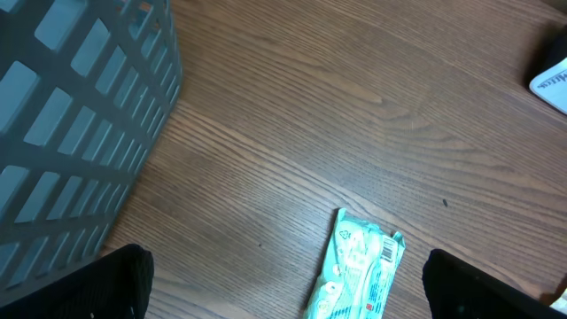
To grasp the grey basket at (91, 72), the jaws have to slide left.
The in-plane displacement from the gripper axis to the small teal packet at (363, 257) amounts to 81 mm right and 145 mm down.
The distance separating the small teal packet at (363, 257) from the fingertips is 222 mm.
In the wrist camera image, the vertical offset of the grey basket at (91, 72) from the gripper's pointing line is 49 mm up.
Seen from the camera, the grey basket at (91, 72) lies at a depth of 142 mm.
